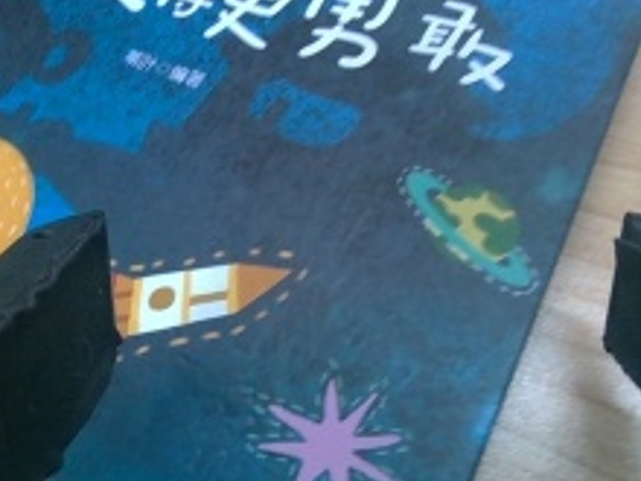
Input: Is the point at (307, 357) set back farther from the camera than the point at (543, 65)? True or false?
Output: False
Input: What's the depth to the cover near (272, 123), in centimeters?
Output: 13.3 cm
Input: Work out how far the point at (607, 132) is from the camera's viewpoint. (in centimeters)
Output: 12.2 cm
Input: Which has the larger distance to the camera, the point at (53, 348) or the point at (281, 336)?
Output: The point at (281, 336)
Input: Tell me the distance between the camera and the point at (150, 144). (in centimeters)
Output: 13.5 cm
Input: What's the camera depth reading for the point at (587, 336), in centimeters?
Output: 11.4 cm
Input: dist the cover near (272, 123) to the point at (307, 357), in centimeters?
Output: 5.1 cm
